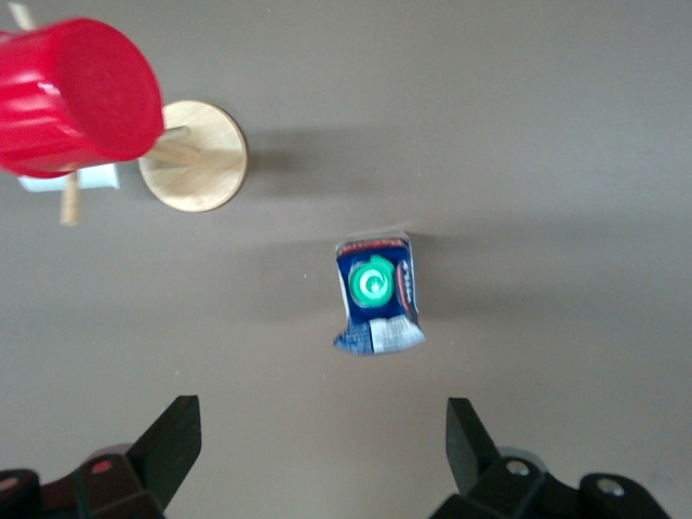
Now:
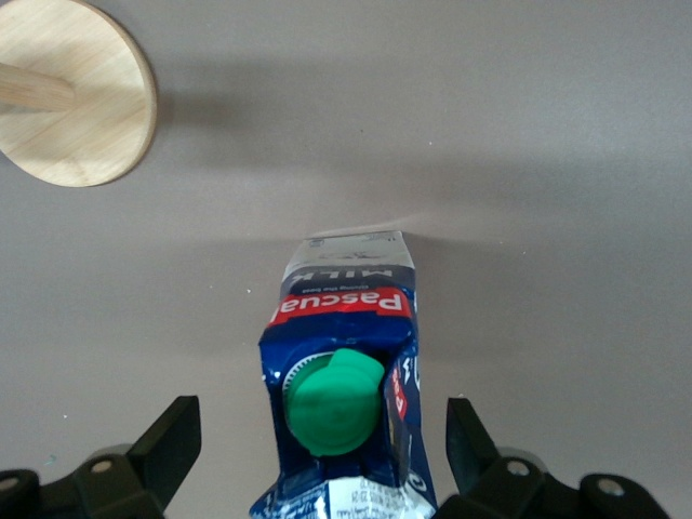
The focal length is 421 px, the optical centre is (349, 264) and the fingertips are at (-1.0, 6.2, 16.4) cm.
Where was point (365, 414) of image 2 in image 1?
[387, 285]
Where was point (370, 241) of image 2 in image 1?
[384, 235]
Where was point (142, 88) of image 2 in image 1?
[240, 149]
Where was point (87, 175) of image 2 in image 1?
[204, 204]
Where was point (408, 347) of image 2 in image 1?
[405, 259]
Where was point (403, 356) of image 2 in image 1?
[403, 262]
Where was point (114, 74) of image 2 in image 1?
[224, 142]
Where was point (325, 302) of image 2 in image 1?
[364, 244]
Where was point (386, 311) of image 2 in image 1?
[394, 245]
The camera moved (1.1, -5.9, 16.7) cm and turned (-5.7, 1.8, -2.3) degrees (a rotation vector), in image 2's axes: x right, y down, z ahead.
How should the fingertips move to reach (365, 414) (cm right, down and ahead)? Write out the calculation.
Same point in image 1: (387, 285)
Lens distortion: small
Without the rotation = (387, 285) rotated by (5.7, -1.8, 2.3) degrees = (374, 244)
Disparity in y = 244 - 414 = -170 px
Pixels from centre = 244 - 264 = -20 px
Depth = (focal length · move down - pixels from centre · move ahead) / disparity = (421 · (-5.9) - (-20) · 16.7) / (-170) = (-2483.9 - (-334)) / (-170) = -2149.9 / (-170) = 12.6 cm
Right of the camera = (x - centre x) · depth / focal length = (365 - 349) · 12.6 / 421 = 0.5 cm
Down from the camera = (y - centre y) · depth / focal length = (414 - 264) · 12.6 / 421 = 4.5 cm
Offset = (right, down, depth) - fingertips = (0.5, 4.5, 12.6) - (-1.0, 6.2, 16.4) = (1.5, -1.7, -3.8) cm
Between the fingers? no
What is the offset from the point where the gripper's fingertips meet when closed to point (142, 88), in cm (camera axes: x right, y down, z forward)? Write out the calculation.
Same point in image 1: (240, 149)
Lens distortion: small
Without the rotation = (240, 149) rotated by (5.7, -1.8, 2.3) degrees = (228, 97)
Disparity in x = 228 - 142 = 86 px
Pixels from centre = 228 - 349 = -121 px
Depth = (focal length · move right - pixels from centre · move ahead) / disparity = (421 · 1.1 - (-121) · 16.7) / 86 = (463.1 - (-2020.7)) / 86 = 2483.8 / 86 = 28.9 cm
Right of the camera ≈ -14.4 cm
Down from the camera ≈ -12.2 cm
Offset = (right, down, depth) - fingertips = (-14.4, -12.2, 28.9) - (-1.0, 6.2, 16.4) = (-13.4, -18.4, 12.5) cm
Between the fingers? no
